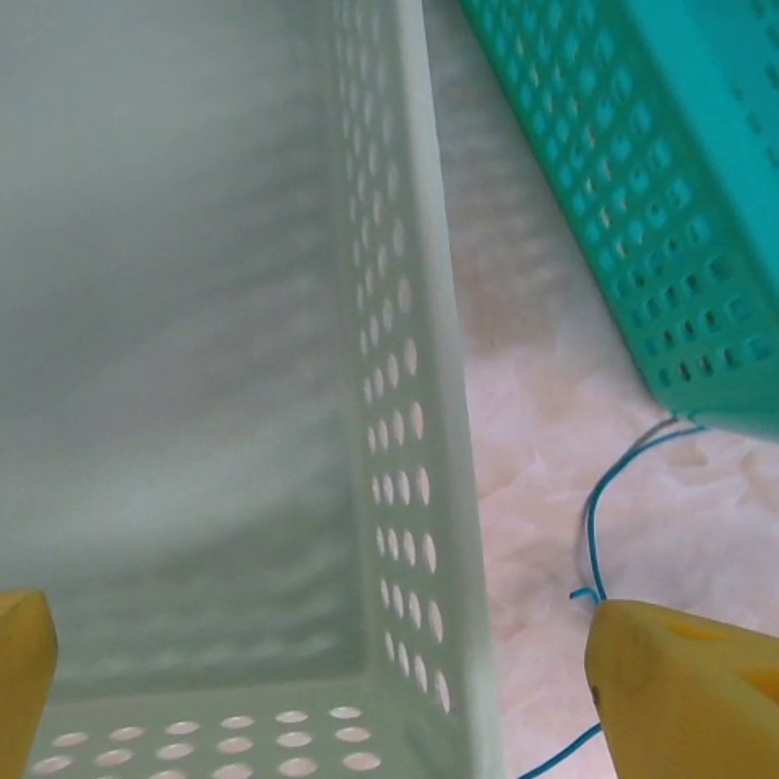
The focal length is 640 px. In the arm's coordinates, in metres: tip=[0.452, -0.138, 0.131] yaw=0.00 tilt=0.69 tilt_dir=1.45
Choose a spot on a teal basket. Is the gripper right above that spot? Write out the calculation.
Teal basket: pixel (682, 120)
Spot straight below the gripper: (285, 582)
Offset right in the image ≈ 0.071 m
Offset up in the image ≈ 0.093 m
Image right, in the arm's axes = (cos(yaw), sin(yaw)) = (cos(0.00), sin(0.00)) = (1.000, 0.000)
Image up, in the arm's axes = (-sin(yaw), cos(yaw)) = (0.000, 1.000)
Move = offset right * image right + offset up * image up = 0.071 * (1.000, 0.000) + 0.093 * (0.000, 1.000) = (0.071, 0.093) m
Goal = tip + move = (0.452, -0.138) + (0.071, 0.093) = (0.523, -0.045) m
Distance to move = sqrt(0.071^2 + 0.093^2) = 0.117 m
Lined up (within 0.02 m)? 0.117 >= 0.02, so no
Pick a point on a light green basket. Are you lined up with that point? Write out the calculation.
Light green basket: pixel (142, 372)
Spot straight below the gripper: (285, 582)
Offset right in the image ≈ -0.048 m
Offset up in the image ≈ 0.066 m
Image right, in the arm's axes = (cos(yaw), sin(yaw)) = (cos(0.00), sin(0.00)) = (1.000, 0.000)
Image up, in the arm's axes = (-sin(yaw), cos(yaw)) = (0.000, 1.000)
Move = offset right * image right + offset up * image up = -0.048 * (1.000, 0.000) + 0.066 * (0.000, 1.000) = (-0.048, 0.066) m
Goal = tip + move = (0.452, -0.138) + (-0.048, 0.066) = (0.404, -0.072) m
Distance to move = sqrt((-0.048)^2 + 0.066^2) = 0.082 m
Lined up (within 0.02 m)? 0.082 >= 0.02, so no
